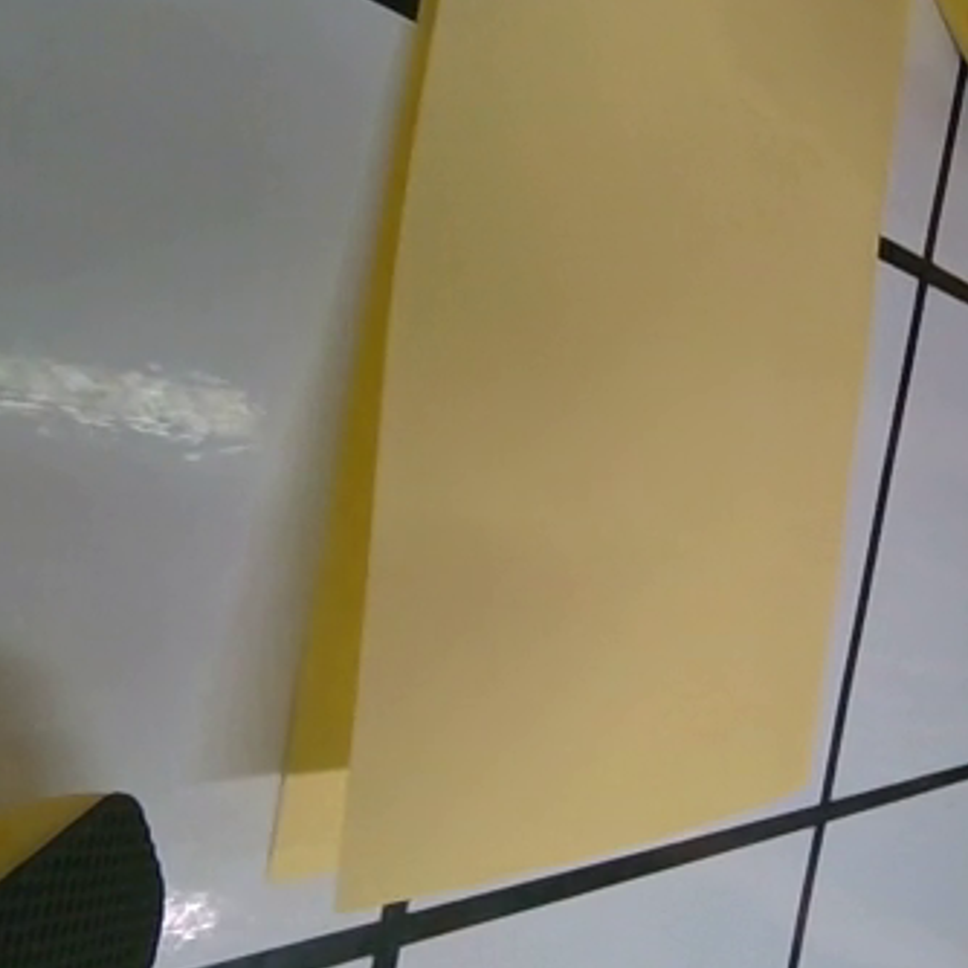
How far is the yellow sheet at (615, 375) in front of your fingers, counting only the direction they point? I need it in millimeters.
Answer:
66 mm
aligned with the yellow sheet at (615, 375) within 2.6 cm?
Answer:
Yes
